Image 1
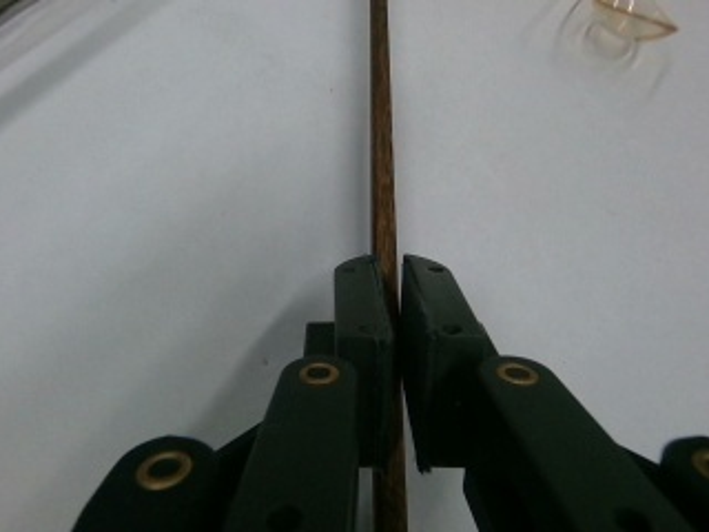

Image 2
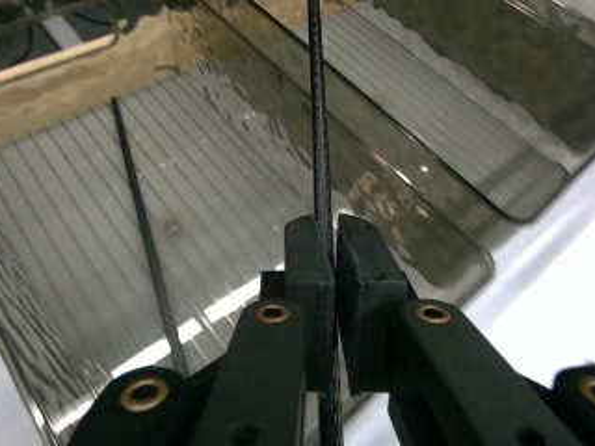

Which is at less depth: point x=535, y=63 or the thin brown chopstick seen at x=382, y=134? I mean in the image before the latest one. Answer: The thin brown chopstick seen at x=382, y=134 is closer to the camera.
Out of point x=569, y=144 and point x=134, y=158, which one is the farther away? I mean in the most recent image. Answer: That's point x=569, y=144.
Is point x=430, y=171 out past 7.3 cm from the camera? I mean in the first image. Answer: yes
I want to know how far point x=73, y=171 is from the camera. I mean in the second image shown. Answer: I'd estimate 24.4 cm.
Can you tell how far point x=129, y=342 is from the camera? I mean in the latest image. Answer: Depth: 19.8 cm.
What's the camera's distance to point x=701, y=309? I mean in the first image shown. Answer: Maybe 13.1 cm.
